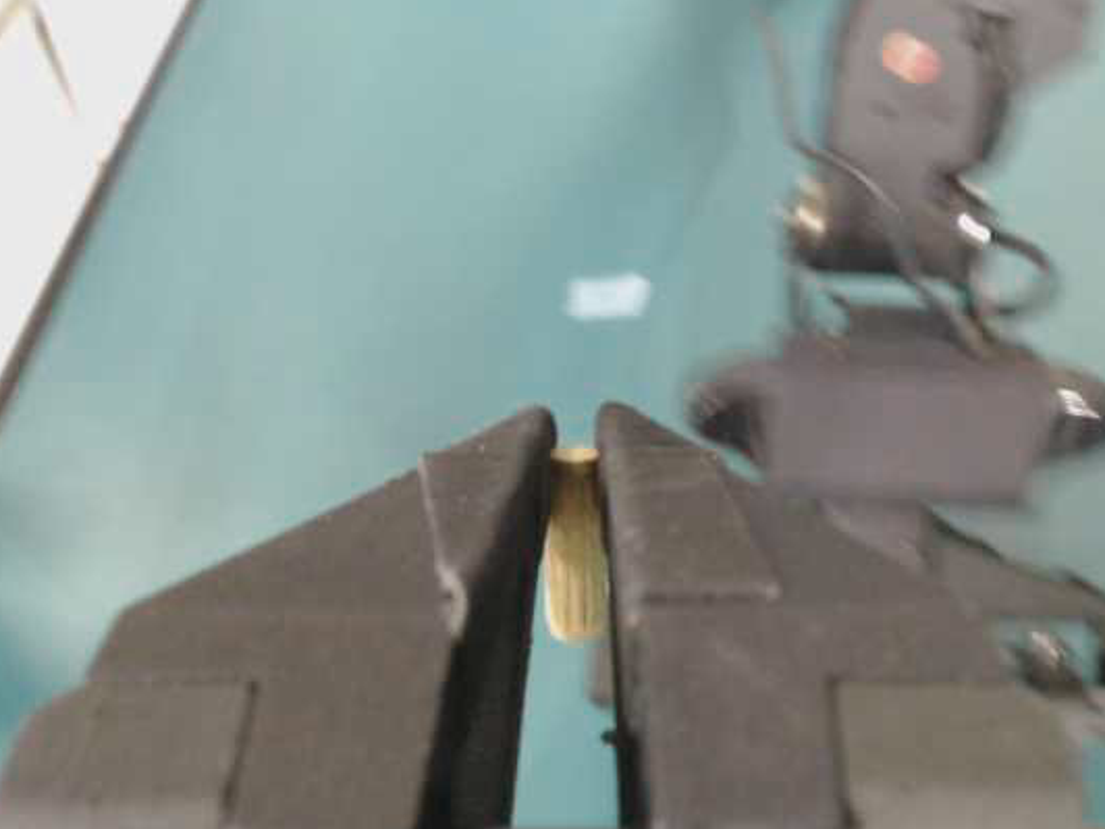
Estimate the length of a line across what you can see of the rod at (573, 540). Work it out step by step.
Actual size ~ 2.1 cm
Endpoints: (571, 449), (577, 642)
Size in the image = sqrt((577 - 571)**2 + (642 - 449)**2) = 193 px
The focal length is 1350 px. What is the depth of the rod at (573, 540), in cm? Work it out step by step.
Depth = focal length * actual size / size in the image = 1350 * 2.1 / 193 = 14.7 cm
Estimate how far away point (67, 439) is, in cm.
50.0
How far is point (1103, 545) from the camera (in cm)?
44.9
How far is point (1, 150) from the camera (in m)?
0.596
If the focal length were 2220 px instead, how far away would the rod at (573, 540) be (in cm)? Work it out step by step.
Depth = focal length * actual size / size in the image = 2220 * 2.1 / 193 = 24.2 cm
